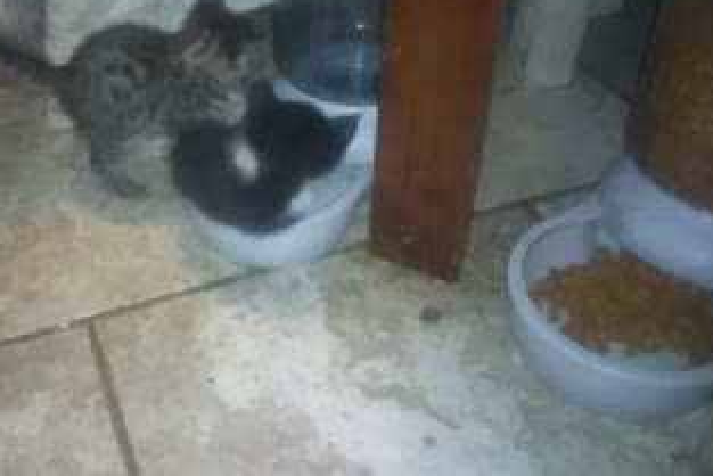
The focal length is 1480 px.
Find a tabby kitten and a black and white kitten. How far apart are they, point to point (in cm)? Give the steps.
Tabby kitten: pixel (156, 85), depth ≈ 132.2 cm
Black and white kitten: pixel (258, 162), depth ≈ 122.0 cm
Difference across the image ≈ 11.2 cm
Depth difference = 132.2 - 122.0 = 10.2 cm
Total distance = sqrt(difference across the image^2 + depth difference^2) = sqrt(11.2^2 + 10.2^2) = 15.1 cm
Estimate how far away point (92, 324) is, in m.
1.261
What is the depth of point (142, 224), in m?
1.349
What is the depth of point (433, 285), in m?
1.262
